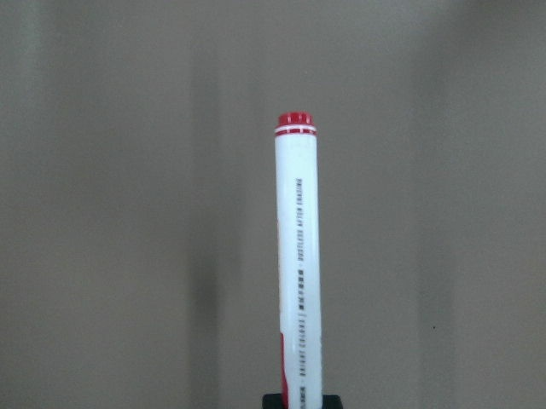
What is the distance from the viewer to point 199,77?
0.242 meters

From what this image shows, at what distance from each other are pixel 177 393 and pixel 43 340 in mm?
82

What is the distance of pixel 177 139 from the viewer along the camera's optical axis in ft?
0.782

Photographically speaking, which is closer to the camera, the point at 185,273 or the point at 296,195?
the point at 296,195

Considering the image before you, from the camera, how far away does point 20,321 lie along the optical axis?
22.6cm

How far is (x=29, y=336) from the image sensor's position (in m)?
0.225

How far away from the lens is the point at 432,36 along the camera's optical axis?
25.0 cm

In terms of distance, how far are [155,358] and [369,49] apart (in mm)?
226

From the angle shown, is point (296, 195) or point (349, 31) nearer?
point (296, 195)

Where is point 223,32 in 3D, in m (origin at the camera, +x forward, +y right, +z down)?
(0.245, -0.030, -0.107)

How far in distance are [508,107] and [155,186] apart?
223 mm

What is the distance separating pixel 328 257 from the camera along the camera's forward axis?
236 millimetres

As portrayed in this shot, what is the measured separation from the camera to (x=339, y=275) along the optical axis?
0.236 metres

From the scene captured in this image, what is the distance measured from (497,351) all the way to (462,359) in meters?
0.022

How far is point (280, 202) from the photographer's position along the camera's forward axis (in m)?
0.127

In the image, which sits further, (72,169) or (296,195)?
(72,169)

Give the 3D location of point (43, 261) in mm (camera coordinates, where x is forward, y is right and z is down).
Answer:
(229, -133, 32)

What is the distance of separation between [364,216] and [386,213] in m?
0.014

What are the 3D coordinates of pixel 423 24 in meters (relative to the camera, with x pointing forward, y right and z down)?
(0.250, 0.095, -0.115)

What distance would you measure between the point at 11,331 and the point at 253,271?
142mm

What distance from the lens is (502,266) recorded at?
0.787 feet
